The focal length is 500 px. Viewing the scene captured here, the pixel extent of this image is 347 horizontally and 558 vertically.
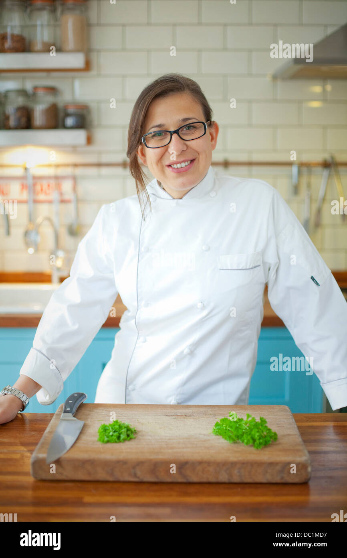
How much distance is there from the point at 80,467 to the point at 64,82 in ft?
7.49

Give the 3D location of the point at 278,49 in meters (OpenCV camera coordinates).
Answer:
(0.55, -1.20, 2.64)

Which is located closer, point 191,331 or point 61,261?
point 191,331

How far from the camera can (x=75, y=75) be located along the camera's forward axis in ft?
8.64

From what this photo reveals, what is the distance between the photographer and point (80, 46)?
249 cm

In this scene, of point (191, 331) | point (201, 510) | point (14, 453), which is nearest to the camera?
point (201, 510)

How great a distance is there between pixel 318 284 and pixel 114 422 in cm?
59

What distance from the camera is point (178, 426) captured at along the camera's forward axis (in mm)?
997

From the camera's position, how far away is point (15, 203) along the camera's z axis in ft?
8.97

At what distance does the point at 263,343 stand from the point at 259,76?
1457 mm

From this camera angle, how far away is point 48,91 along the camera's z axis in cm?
248

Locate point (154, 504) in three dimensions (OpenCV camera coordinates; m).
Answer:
(-0.03, 0.36, 0.80)

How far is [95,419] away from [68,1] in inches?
87.4

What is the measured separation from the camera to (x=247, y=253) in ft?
4.25

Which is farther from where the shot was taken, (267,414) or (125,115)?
(125,115)

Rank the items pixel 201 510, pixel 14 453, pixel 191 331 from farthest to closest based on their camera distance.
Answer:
pixel 191 331 > pixel 14 453 > pixel 201 510

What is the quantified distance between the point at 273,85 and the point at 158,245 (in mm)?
1694

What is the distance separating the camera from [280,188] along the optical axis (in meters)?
2.74

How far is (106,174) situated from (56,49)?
0.68 m

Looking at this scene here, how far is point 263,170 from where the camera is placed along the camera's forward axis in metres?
2.71

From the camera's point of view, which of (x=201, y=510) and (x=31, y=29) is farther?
(x=31, y=29)

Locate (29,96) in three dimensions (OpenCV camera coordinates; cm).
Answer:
(-75, -95, 262)

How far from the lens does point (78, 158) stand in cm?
271
